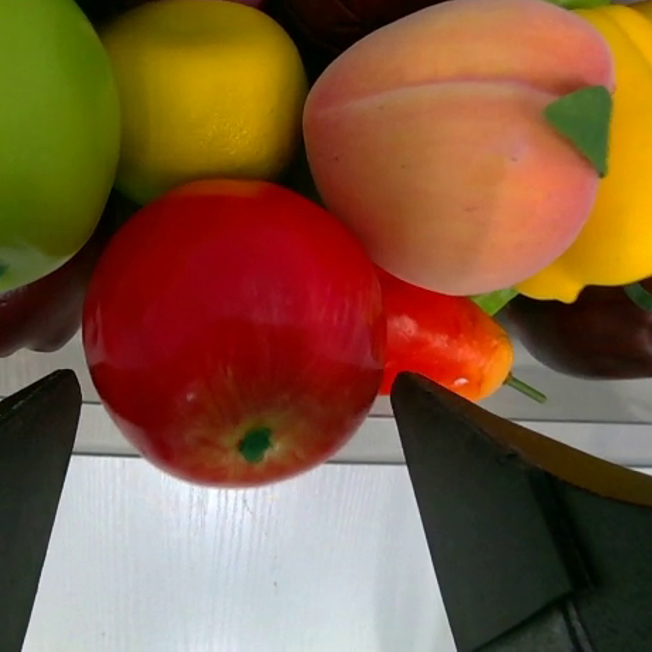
Along the viewing direction, how far away is the lemon near [204, 88]? Use millimeters. Leave out the unit. Write 'not visible' for anything that's not in the picture.

148

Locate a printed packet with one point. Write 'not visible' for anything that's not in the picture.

not visible

